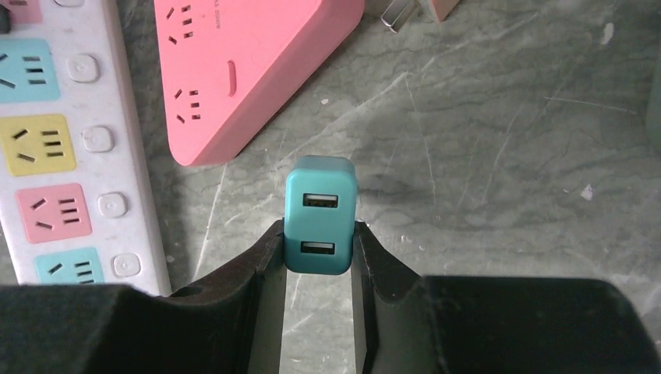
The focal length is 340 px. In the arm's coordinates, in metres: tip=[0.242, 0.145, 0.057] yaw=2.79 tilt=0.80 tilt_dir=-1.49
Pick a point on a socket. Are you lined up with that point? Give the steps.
Socket: pixel (51, 206)
Spot straight below the gripper: (359, 206)
Error right in the image: about -0.176 m
Error up in the image: about -0.003 m
Image right, in the arm's axes = (cos(yaw), sin(yaw)) = (cos(2.79), sin(2.79)) = (-0.939, 0.344)
Image up, in the arm's axes = (-sin(yaw), cos(yaw)) = (-0.344, -0.939)
Move = error right * image right + error up * image up = -0.176 * (-0.939, 0.344) + (-0.003) * (-0.344, -0.939) = (0.166, -0.058) m
Target = tip + move = (0.242, 0.145) + (0.166, -0.058) = (0.408, 0.087) m
Length of the move = sqrt(0.166^2 + (-0.058)^2) = 0.176 m
Lined up (within 0.02 m)? 0.176 >= 0.02, so no
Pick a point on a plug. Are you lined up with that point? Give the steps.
Plug: pixel (322, 185)
Spot straight below the gripper: (359, 206)
Error right in the image: about 0.011 m, after correcting for the viewing angle (in raw pixels, the point is left of the landing spot)
Error up in the image: about 0.023 m
Image right, in the arm's axes = (cos(yaw), sin(yaw)) = (cos(2.79), sin(2.79)) = (-0.939, 0.344)
Image up, in the arm's axes = (-sin(yaw), cos(yaw)) = (-0.344, -0.939)
Move = error right * image right + error up * image up = 0.011 * (-0.939, 0.344) + 0.023 * (-0.344, -0.939) = (-0.018, -0.018) m
Target = tip + move = (0.242, 0.145) + (-0.018, -0.018) = (0.224, 0.127) m
Length of the move = sqrt((-0.018)^2 + (-0.018)^2) = 0.025 m
Lined up (within 0.02 m)? 0.025 >= 0.02, so no
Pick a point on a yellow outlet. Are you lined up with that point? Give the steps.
Yellow outlet: pixel (37, 148)
Spot straight below the gripper: (359, 206)
Error right in the image: about -0.177 m
Error up in the image: about 0.032 m
Image right, in the arm's axes = (cos(yaw), sin(yaw)) = (cos(2.79), sin(2.79)) = (-0.939, 0.344)
Image up, in the arm's axes = (-sin(yaw), cos(yaw)) = (-0.344, -0.939)
Move = error right * image right + error up * image up = -0.177 * (-0.939, 0.344) + 0.032 * (-0.344, -0.939) = (0.155, -0.091) m
Target = tip + move = (0.242, 0.145) + (0.155, -0.091) = (0.397, 0.054) m
Length of the move = sqrt(0.155^2 + (-0.091)^2) = 0.180 m
Lined up (within 0.02 m)? 0.180 >= 0.02, so no
